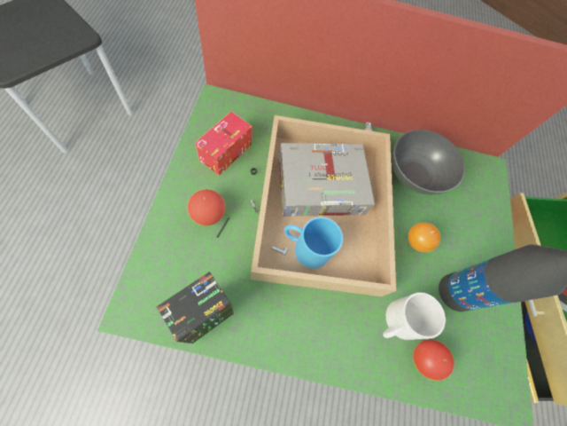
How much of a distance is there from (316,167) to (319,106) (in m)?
0.285

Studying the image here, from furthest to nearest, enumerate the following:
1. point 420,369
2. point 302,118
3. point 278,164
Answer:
1. point 302,118
2. point 278,164
3. point 420,369

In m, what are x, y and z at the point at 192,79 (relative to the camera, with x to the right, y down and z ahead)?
(-0.547, -0.803, 1.889)

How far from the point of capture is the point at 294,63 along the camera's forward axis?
82.5 centimetres

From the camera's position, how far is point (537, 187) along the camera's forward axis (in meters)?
1.861

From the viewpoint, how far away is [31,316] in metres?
1.293

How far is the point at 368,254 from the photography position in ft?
2.453

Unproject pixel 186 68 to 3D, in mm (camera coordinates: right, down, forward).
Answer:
(-593, -880, 1916)

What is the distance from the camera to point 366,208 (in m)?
0.747

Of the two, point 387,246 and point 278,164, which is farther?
point 278,164

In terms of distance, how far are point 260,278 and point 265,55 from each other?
0.572 meters

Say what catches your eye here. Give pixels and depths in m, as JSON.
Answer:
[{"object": "box", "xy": [224, 143], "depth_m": 0.735}, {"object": "mug", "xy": [317, 240], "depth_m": 0.742}]

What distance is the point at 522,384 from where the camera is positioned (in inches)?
26.47

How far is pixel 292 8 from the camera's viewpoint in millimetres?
697

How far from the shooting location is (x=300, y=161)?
754 mm

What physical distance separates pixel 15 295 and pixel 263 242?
126.0cm

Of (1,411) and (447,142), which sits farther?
(1,411)

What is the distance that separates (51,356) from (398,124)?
1.545 m
